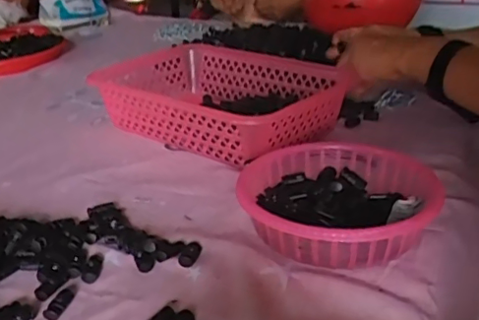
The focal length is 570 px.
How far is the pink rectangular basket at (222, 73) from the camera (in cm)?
74.6
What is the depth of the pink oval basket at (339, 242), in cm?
51.5
